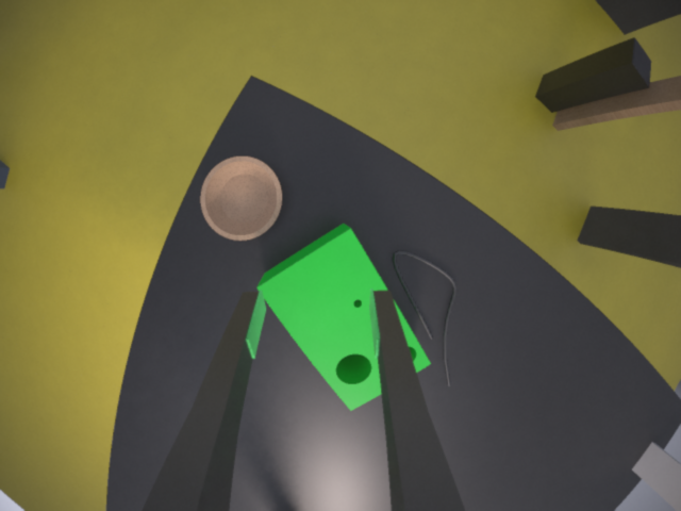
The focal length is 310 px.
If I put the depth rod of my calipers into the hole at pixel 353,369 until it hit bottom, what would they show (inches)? 2.1
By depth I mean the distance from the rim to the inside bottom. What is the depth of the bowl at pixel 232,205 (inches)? 0.7
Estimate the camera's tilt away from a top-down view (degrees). 12
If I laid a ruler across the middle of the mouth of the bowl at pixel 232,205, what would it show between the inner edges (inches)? 2.8
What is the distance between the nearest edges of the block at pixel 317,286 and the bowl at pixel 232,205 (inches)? 1.4
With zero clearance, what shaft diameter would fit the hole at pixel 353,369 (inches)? 1.4
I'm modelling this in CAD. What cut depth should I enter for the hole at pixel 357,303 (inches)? 0.6
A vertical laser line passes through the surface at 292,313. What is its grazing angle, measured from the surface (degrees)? 90
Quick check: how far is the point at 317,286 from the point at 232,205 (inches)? 4.8
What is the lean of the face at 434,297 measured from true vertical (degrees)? 90
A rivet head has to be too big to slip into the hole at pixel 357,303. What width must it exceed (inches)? 0.3
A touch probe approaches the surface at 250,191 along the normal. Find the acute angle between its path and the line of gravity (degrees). 0
